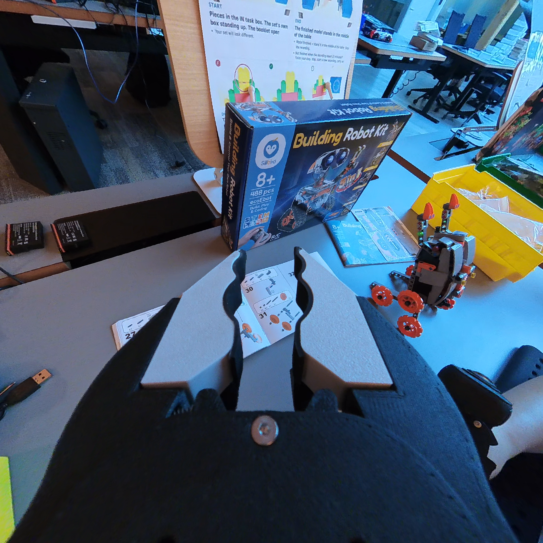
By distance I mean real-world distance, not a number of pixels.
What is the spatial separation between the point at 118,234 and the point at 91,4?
1.285 m

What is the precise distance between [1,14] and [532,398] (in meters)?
1.812

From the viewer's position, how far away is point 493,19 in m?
4.183

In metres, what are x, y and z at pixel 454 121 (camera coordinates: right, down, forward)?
(3.078, -2.525, 3.841)

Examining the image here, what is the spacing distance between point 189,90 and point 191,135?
4.9cm

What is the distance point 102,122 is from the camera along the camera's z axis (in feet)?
5.633

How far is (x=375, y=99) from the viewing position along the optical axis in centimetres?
38.2

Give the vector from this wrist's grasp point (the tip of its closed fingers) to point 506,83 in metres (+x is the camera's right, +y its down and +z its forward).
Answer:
(3.416, -2.730, 3.164)

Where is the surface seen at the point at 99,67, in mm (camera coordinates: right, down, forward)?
(-1735, -2054, 2294)

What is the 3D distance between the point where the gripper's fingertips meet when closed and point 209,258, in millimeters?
277

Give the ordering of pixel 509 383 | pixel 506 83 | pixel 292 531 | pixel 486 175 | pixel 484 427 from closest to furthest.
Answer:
1. pixel 292 531
2. pixel 484 427
3. pixel 509 383
4. pixel 486 175
5. pixel 506 83

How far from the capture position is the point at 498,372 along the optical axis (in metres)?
0.394

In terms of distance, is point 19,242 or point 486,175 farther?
point 486,175

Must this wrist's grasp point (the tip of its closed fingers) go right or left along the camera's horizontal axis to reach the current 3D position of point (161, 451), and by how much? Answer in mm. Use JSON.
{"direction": "left", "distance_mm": 22}

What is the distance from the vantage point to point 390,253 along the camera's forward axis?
51.0cm

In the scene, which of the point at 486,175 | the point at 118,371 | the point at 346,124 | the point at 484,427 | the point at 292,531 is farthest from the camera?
the point at 486,175

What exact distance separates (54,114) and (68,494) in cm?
155.4

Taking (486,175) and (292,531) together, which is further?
(486,175)

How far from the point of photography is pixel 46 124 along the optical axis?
3.427ft

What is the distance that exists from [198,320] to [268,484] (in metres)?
0.053

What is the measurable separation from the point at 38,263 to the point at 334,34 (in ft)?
1.899

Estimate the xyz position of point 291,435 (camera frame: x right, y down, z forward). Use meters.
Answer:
(0.004, 0.035, 0.049)

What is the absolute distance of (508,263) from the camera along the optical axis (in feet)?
1.615

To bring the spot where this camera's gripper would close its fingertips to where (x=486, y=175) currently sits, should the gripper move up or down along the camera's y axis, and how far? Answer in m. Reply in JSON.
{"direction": "up", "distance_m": 0.245}

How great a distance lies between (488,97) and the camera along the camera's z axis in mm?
3595

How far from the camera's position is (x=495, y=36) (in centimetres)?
431.9

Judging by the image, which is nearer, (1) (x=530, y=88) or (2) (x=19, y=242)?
(2) (x=19, y=242)
